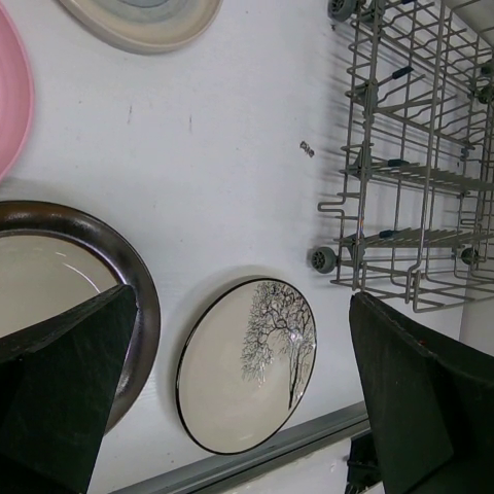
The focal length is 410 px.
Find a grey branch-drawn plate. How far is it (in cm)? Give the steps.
Pixel: (246, 365)
Opposite edges: (204, 449), (287, 283)
Span in the image = sqrt((287 - 204)^2 + (449 - 283)^2) = 186 px
Actual span: about 21.3 cm
Distance from the camera = focal length * actual span / span in the image = 410 * 21.3 / 186 = 47.0 cm
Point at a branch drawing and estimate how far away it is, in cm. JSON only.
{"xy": [280, 321], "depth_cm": 52.0}
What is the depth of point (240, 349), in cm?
48.9
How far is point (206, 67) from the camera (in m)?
0.417
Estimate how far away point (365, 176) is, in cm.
48.0
